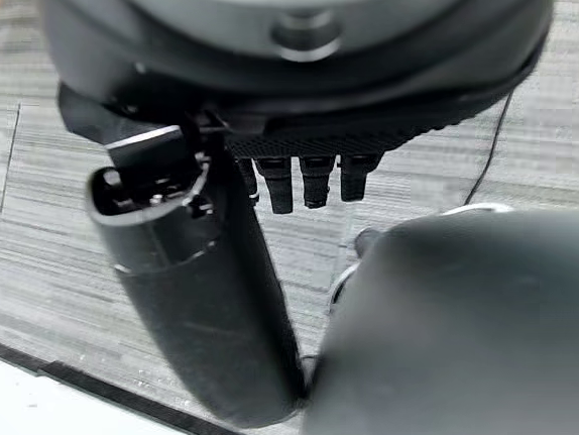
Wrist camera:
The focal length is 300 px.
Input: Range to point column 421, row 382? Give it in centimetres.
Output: about 6.6 centimetres
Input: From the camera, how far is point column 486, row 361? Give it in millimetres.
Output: about 63 millimetres
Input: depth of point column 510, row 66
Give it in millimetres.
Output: about 64 millimetres
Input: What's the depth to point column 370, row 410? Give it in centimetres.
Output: about 6.9 centimetres
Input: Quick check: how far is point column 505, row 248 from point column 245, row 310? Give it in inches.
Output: about 2.7 inches
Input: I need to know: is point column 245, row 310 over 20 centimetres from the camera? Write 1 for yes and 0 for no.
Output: 0
